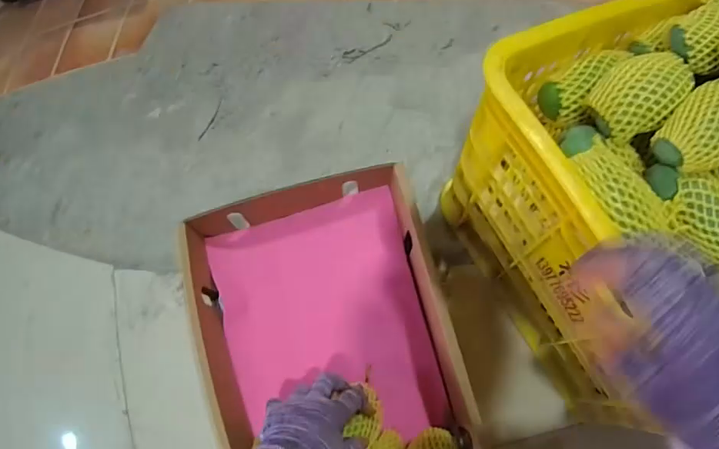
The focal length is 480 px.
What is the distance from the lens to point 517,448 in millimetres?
547

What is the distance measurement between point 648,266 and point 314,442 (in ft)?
1.064

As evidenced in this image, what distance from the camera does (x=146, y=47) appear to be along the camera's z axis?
2.530ft

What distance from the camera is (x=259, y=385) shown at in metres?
0.564

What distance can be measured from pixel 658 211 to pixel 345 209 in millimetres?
366

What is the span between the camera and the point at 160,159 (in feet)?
2.260

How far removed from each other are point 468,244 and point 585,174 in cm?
27.8

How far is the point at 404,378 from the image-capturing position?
1.808ft

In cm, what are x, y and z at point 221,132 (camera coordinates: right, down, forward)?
(-21.3, -14.2, 69.8)

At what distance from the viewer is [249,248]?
597mm

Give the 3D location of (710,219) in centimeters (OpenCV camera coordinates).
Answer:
(29.5, -1.3, 32.5)

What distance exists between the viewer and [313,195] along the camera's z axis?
1.940 ft

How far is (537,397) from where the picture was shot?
0.546 meters

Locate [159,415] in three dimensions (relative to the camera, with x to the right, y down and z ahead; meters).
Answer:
(-0.288, 0.247, 0.578)

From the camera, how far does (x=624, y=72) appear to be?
0.366 meters
